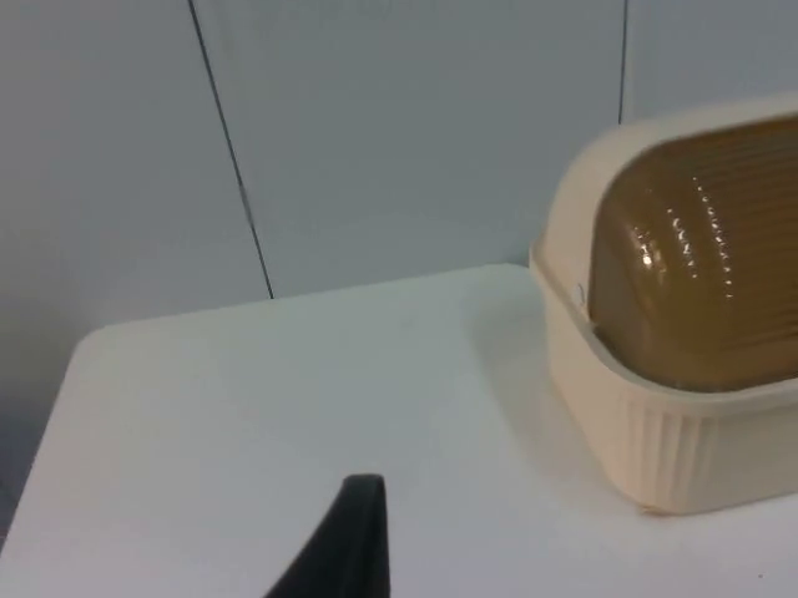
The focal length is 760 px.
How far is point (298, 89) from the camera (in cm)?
72.9
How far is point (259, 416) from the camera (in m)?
0.703
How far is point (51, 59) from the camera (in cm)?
68.6
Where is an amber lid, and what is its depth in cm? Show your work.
Position in the image: (693, 293)
Endpoints: (693, 137), (693, 389)
Size in pixels = 389 - 137 = 252 px
Real size ≈ 16.2 cm
Distance = focal length × real size / size in pixels = 760 × 16.2 / 252 = 48.9 cm
